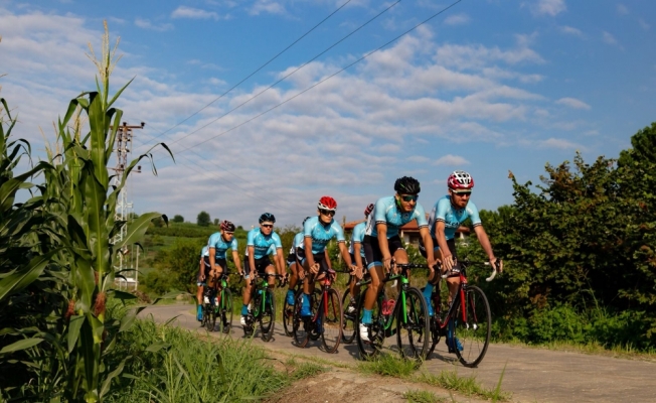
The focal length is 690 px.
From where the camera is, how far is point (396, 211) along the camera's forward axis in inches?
346

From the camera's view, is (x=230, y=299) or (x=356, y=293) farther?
(x=230, y=299)

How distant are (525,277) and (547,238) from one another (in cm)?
80

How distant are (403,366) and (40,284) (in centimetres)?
379

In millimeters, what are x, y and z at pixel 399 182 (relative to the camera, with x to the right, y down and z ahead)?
(901, -233, 8609)

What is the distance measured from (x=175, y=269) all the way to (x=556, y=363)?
31.3 meters

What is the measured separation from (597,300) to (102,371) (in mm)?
8658

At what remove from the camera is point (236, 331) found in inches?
593

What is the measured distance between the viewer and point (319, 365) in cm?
856

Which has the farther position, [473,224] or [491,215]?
[491,215]

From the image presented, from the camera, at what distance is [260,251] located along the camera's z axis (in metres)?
13.6

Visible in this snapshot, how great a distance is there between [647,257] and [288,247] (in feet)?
65.6

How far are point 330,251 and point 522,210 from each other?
1196 cm

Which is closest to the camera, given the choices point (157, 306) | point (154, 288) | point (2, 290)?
point (2, 290)

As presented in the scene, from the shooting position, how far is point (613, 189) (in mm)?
12523

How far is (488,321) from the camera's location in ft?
26.0

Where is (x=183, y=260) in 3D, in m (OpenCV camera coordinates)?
(-7.84, 3.20, 37.34)

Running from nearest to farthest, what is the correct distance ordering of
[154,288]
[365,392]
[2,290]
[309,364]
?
[2,290] → [365,392] → [309,364] → [154,288]

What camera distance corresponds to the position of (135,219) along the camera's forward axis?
6.18m

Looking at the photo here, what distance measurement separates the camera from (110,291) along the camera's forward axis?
19.8ft

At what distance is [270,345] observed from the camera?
1177cm

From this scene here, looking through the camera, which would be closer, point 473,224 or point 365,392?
point 365,392

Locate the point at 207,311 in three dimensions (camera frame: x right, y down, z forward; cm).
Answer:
(-265, 243, 1516)
